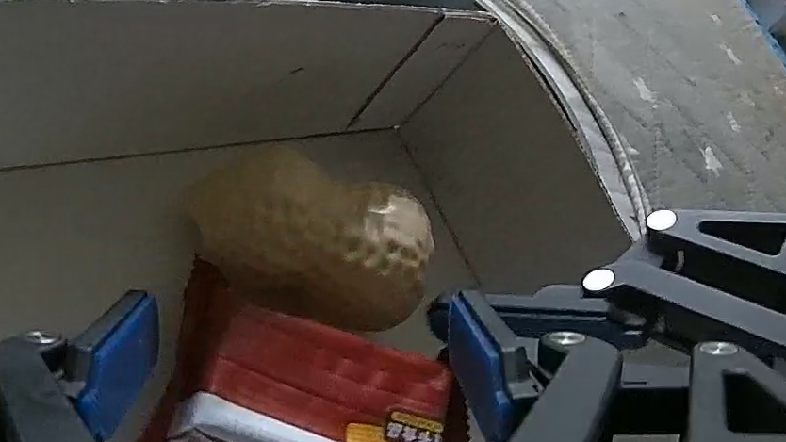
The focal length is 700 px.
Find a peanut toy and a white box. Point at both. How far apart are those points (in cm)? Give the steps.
Peanut toy: pixel (321, 249), depth ≈ 18.8 cm
White box: pixel (62, 93), depth ≈ 17.7 cm
Difference in the image plane ≈ 8.0 cm
Depth difference = 18.8 − 17.7 = 1.1 cm
Straight-line distance = √(difference in the image plane² + depth difference²) = √(8.0² + 1.1²) = 8.1 cm
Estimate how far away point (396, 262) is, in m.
0.188
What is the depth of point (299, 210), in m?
0.190
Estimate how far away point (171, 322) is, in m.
0.191
